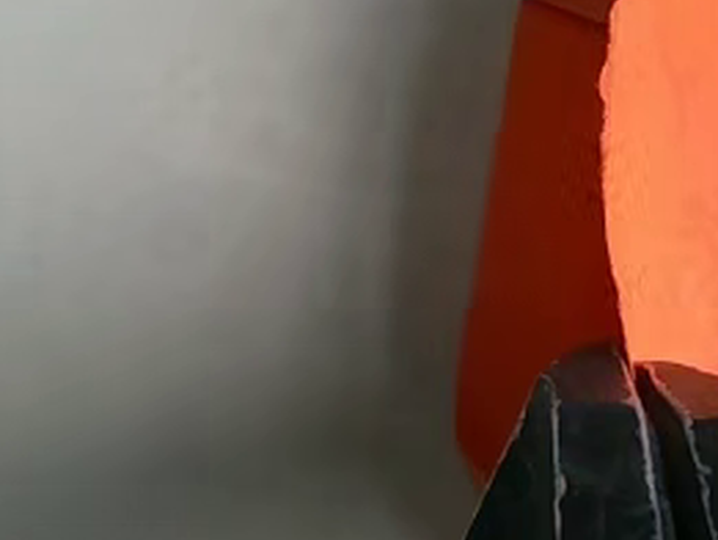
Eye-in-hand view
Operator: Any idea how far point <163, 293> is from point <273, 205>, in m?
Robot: ~0.015m
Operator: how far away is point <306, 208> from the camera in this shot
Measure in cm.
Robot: About 12.2cm from the camera.
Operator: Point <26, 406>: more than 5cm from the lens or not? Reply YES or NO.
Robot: YES
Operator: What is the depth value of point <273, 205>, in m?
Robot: Approximately 0.122m.
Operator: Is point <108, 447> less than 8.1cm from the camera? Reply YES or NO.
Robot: NO
